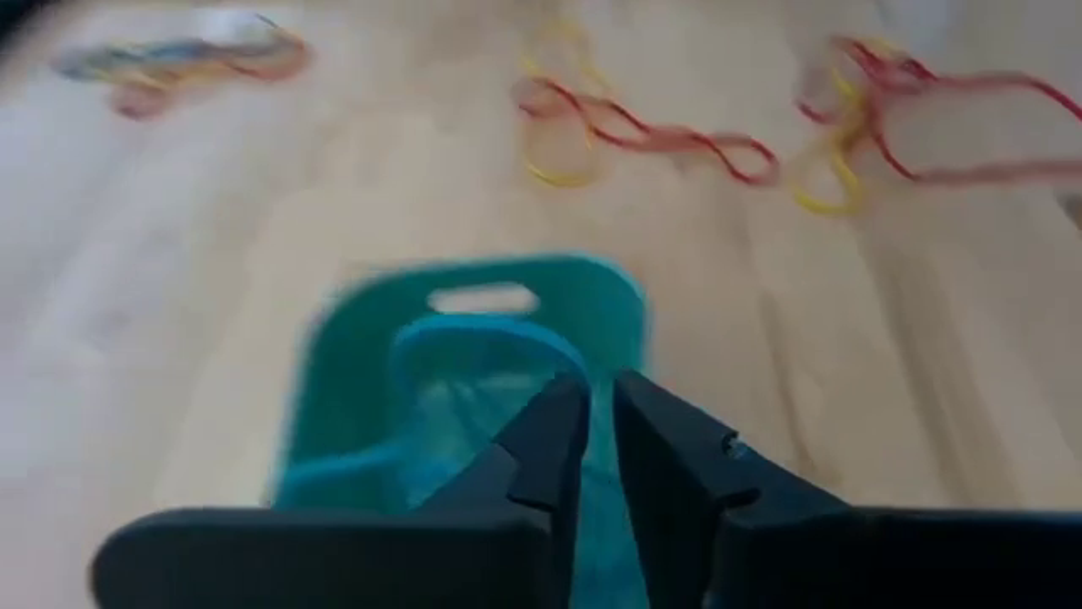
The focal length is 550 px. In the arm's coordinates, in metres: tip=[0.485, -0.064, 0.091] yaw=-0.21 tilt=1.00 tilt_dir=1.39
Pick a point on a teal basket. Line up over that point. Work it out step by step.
Teal basket: at (423, 374)
Spot straight below the gripper: (589, 528)
Error right in the picture ≈ -0.060 m
Error up in the picture ≈ 0.054 m
Picture right, in the arm's axes = (cos(yaw), sin(yaw)) = (cos(-0.21), sin(-0.21)) = (0.978, -0.208)
Picture up, in the arm's axes = (-sin(yaw), cos(yaw)) = (0.208, 0.978)
Move = error right × picture right + error up × picture up = -0.060 × (0.978, -0.208) + 0.054 × (0.208, 0.978) = (-0.047, 0.065) m
New position = tip + move = (0.485, -0.064) + (-0.047, 0.065) = (0.438, 0.001) m
Distance to move = √((-0.047)² + 0.065²) = 0.080 m
Already lined up (within 0.02 m)? 0.080 ≥ 0.02, so no
